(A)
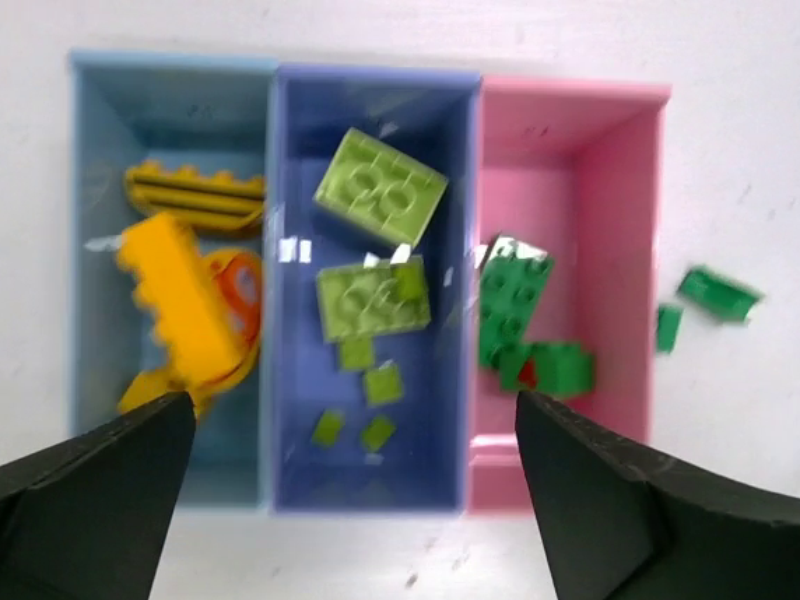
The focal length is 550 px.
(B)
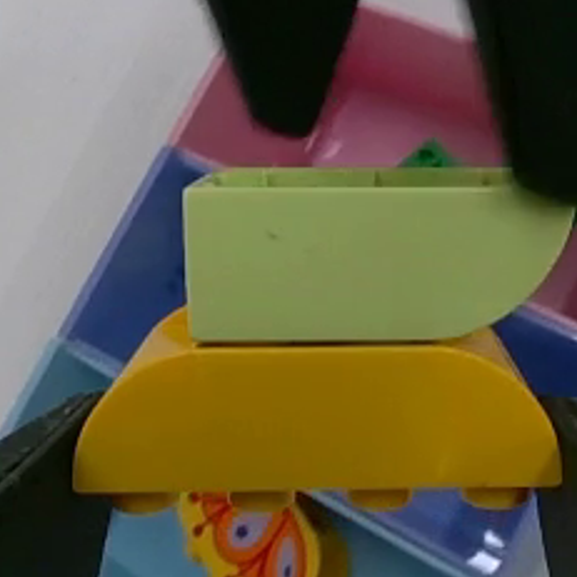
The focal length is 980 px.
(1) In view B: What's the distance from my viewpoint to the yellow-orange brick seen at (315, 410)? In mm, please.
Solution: 124 mm.
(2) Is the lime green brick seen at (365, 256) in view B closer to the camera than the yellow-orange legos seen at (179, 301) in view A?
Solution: Yes.
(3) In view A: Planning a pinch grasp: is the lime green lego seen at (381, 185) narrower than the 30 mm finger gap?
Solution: No.
